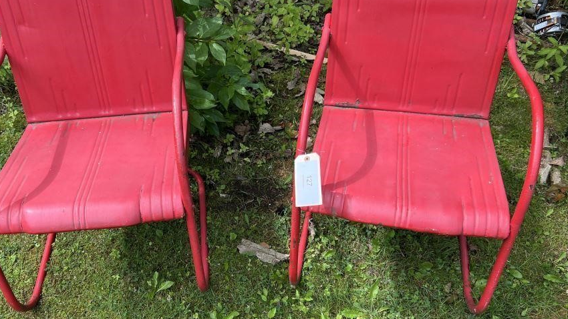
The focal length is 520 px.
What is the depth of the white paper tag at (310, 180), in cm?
175.5
